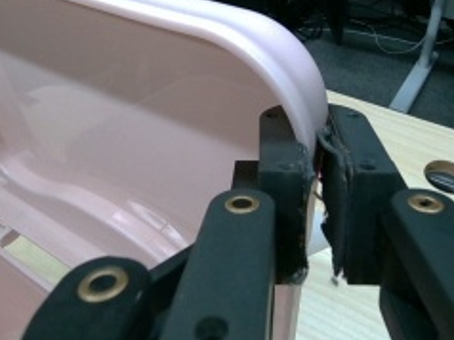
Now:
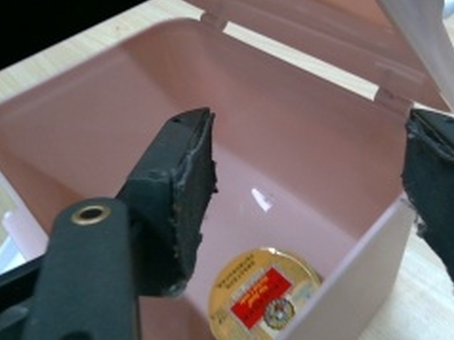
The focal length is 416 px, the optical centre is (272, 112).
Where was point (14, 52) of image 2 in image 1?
out of view
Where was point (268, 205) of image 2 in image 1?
out of view
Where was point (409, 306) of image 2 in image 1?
out of view
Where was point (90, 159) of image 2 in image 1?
out of view
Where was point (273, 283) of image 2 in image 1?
out of view
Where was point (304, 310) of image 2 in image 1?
out of view
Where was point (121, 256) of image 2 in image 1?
on the gripper
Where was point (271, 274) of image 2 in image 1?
out of view
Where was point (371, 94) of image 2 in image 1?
hidden
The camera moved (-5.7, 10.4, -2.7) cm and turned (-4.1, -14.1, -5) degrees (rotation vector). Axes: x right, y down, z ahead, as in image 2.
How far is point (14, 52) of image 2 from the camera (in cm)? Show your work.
Match in image 1: out of view, so can't triangulate
Depth ≈ 113.6 cm
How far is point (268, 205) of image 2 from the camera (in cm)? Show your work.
Match in image 1: out of view, so can't triangulate
Depth ≈ 32.5 cm
